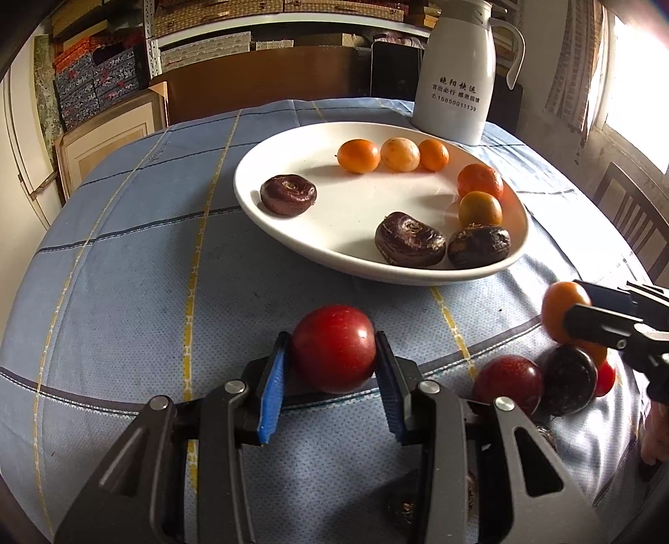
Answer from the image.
the depth move for the white plate at pixel 333,233 to reach the white jug at pixel 456,80, relative to the camera, is farther
In this photo, the way the white plate at pixel 333,233 must go, left or right, to reach the white jug at pixel 456,80 is right.
Considering only the image's vertical axis, the way the white jug at pixel 456,80 lies from the small red tomato at pixel 333,348 is up.
The white plate at pixel 333,233, when compared with the red fruit at pixel 512,376 in the photo, sits on the left.
Compared with the white jug at pixel 456,80, the small red tomato at pixel 333,348 sits to the left in the photo.
